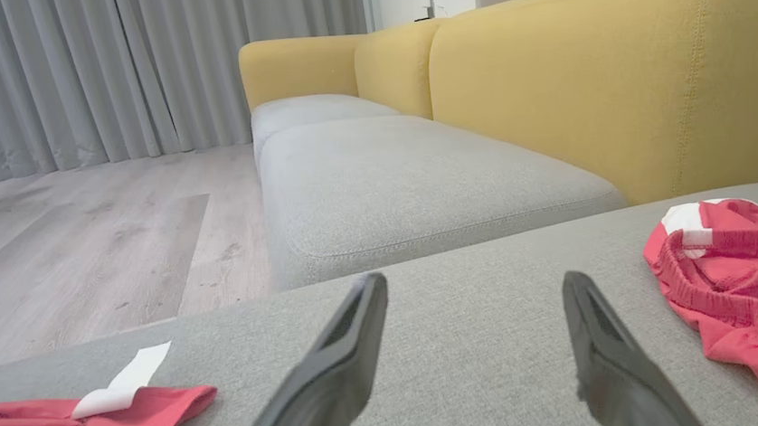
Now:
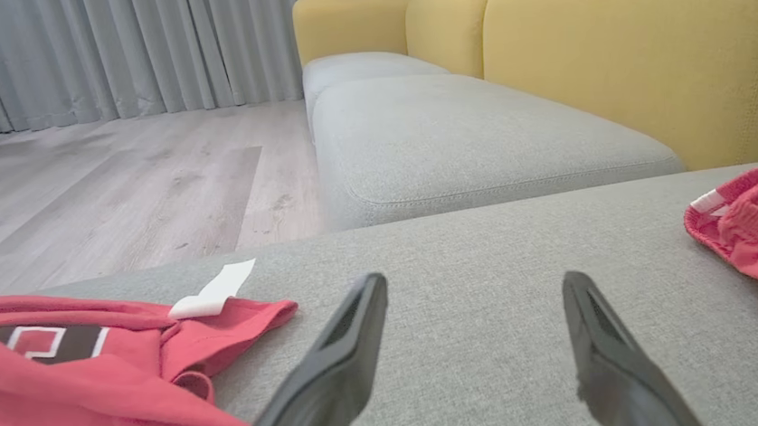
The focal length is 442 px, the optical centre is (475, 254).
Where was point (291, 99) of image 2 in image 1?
[241, 142]
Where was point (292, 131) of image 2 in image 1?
[242, 176]
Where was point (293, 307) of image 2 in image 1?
[211, 393]
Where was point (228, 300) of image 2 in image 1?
[139, 391]
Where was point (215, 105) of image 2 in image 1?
[161, 152]
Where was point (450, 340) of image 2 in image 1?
[379, 418]
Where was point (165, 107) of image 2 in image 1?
[108, 156]
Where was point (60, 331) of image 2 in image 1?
out of view
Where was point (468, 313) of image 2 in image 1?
[399, 384]
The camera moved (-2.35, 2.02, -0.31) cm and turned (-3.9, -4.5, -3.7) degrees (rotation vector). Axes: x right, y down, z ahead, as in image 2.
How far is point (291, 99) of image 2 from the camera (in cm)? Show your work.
Same point in image 1: (241, 142)
Lens distortion: small
With the camera's turn undone = (241, 142) rotated by (3.9, 4.5, 3.7) degrees = (288, 101)
Disparity in x = 288 - 291 = -3 px, too small to triangulate
Depth by eye ~ 319.9 cm
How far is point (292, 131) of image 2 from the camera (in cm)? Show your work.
Same point in image 1: (242, 176)
Lens distortion: small
With the camera's turn undone = (242, 176) rotated by (3.9, 4.5, 3.7) degrees = (288, 134)
Disparity in x = 288 - 292 = -4 px, too small to triangulate
Depth by eye ~ 233.7 cm
